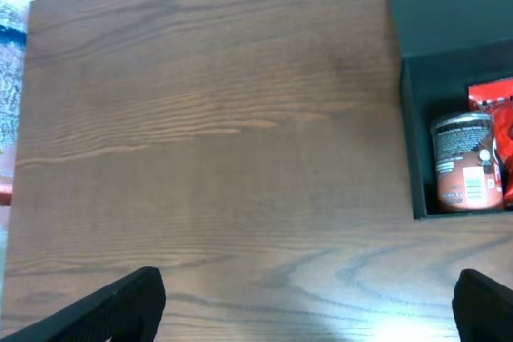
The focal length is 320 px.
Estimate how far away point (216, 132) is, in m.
0.485
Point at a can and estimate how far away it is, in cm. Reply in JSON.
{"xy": [462, 133], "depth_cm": 33.1}
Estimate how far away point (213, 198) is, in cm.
46.8
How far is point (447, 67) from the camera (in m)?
0.376
